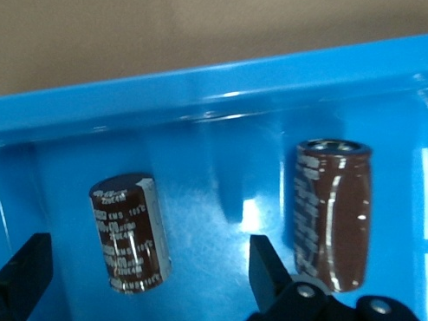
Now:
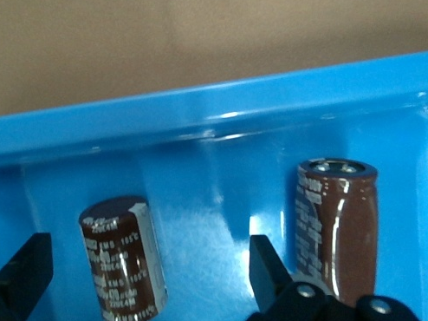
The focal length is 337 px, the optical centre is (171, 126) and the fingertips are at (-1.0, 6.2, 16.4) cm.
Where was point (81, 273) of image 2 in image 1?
[90, 246]
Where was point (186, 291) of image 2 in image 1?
[189, 264]
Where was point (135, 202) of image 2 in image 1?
[142, 177]
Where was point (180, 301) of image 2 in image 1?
[183, 273]
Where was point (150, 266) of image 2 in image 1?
[155, 237]
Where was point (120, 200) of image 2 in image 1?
[128, 176]
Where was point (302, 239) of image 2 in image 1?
[300, 215]
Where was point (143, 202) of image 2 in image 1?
[149, 178]
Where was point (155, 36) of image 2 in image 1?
[162, 21]
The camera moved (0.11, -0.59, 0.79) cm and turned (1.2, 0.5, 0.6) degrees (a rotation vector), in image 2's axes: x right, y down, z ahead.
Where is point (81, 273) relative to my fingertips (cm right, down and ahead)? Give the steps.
In image 1: (90, 246)
Lens distortion: small
With the camera's turn undone = (90, 246) rotated by (-1.2, -0.5, -0.6) degrees = (88, 255)
Parallax in y = 255 - 273 = -18 px
Pixels from centre = 255 - 126 = 129 px
Depth = (focal length · move down - pixels from centre · move ahead) / parallax = (337 · (-0.59) - 129 · 0.79) / (-18) = (-198.83 - 101.91) / (-18) = -300.74 / (-18) = 16.7 cm
Right of the camera = (x - centre x) · depth / focal length = (81 - 171) · 16.7 / 337 = -4.5 cm
Down from the camera = (y - centre y) · depth / focal length = (273 - 126) · 16.7 / 337 = 7.3 cm
From the fingertips = (right, down, depth) - fingertips = (-4.5, 7.3, 16.7) - (-1.0, 6.2, 16.4) = (-3.5, 1.1, 0.3) cm
If I closed now, would that point be between the fingertips? maybe
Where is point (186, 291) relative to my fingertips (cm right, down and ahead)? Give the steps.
In image 1: (189, 264)
Lens distortion: small
With the camera's turn undone = (189, 264) rotated by (-1.2, -0.5, -0.6) degrees = (188, 272)
Parallax in y = 272 - 291 = -19 px
Pixels from centre = 272 - 126 = 146 px
Depth = (focal length · move down - pixels from centre · move ahead) / parallax = (337 · (-0.59) - 146 · 0.79) / (-19) = (-198.83 - 115.34) / (-19) = -314.17 / (-19) = 16.5 cm
Right of the camera = (x - centre x) · depth / focal length = (186 - 171) · 16.5 / 337 = 0.7 cm
Down from the camera = (y - centre y) · depth / focal length = (291 - 126) · 16.5 / 337 = 8.1 cm
From the fingertips = (right, down, depth) - fingertips = (0.7, 8.1, 16.5) - (-1.0, 6.2, 16.4) = (1.7, 1.9, 0.1) cm
If I closed now, would that point be between the fingertips? no
